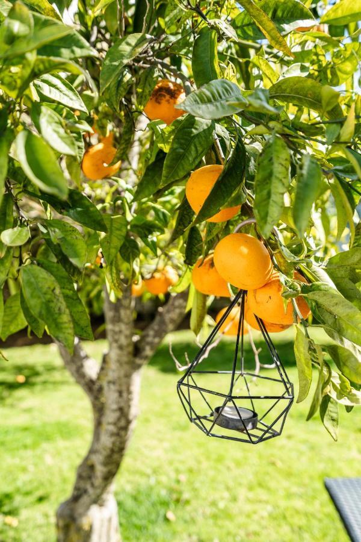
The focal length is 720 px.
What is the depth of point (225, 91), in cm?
70.7
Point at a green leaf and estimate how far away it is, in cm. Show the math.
Position in the image: (272, 183)
Endpoints: (265, 236), (278, 137)
Apparent size = √((278 − 265)² + (236 − 137)²) = 100 px
Real size ≈ 9.8 cm
Depth = focal length × real size / apparent size = 720 × 9.8 / 100 = 70.6 cm
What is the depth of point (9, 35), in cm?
65.0
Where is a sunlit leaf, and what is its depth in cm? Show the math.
Position in the image: (47, 303)
Endpoints: (26, 265), (72, 350)
Apparent size = √((72 − 26)² + (350 − 265)²) = 97 px
Real size ≈ 10.0 cm
Depth = focal length × real size / apparent size = 720 × 10.0 / 97 = 74.2 cm
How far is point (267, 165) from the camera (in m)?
0.704
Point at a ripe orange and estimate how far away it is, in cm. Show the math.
Position in the image: (275, 302)
Endpoints: (247, 299), (308, 307)
Apparent size = √((308 − 247)² + (307 − 299)²) = 62 px
Real size ≈ 7.5 cm
Depth = focal length × real size / apparent size = 720 × 7.5 / 62 = 87.1 cm
